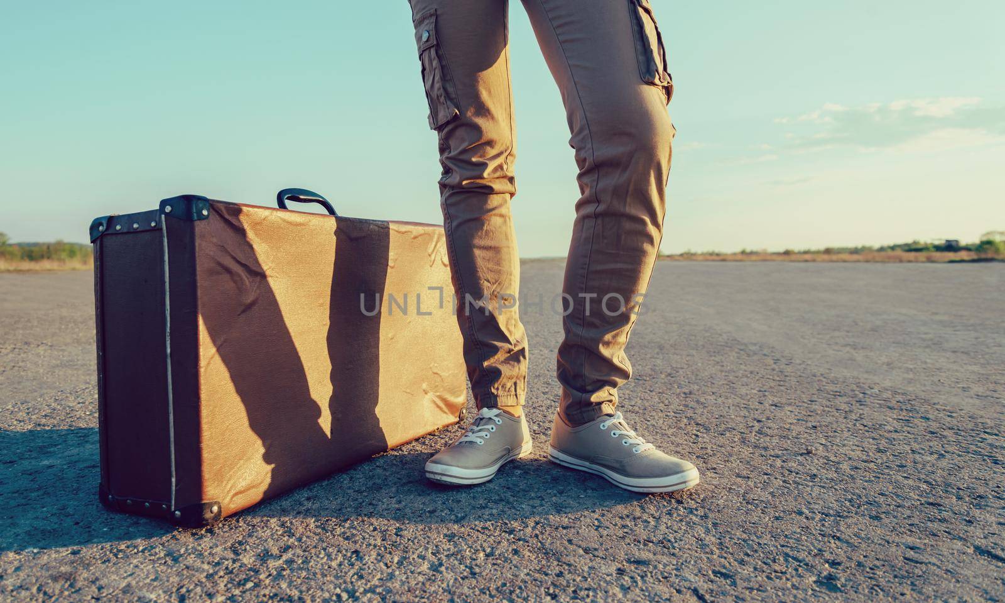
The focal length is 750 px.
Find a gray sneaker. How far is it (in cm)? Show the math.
Pixel: (618, 455)
Edges: (552, 433), (696, 481)
Span in the image = √((696 − 552)² + (481 − 433)²) = 152 px
Real span ≈ 22.5 cm
Depth = focal length × real span / span in the image = 750 × 22.5 / 152 = 111.0 cm
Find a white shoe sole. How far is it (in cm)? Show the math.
Pixel: (626, 480)
Edges: (548, 456), (695, 484)
Span in the image = √((695 − 548)² + (484 − 456)²) = 150 px
Real span ≈ 20.9 cm
Depth = focal length × real span / span in the image = 750 × 20.9 / 150 = 104.5 cm
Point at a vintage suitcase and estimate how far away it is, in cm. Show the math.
Pixel: (262, 349)
Edges: (100, 395), (450, 301)
Span in the image = √((450 − 100)² + (395 − 301)²) = 362 px
Real span ≈ 49.2 cm
Depth = focal length × real span / span in the image = 750 × 49.2 / 362 = 101.9 cm
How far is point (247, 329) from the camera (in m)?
1.008
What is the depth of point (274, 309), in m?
1.048
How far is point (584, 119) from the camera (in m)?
1.057
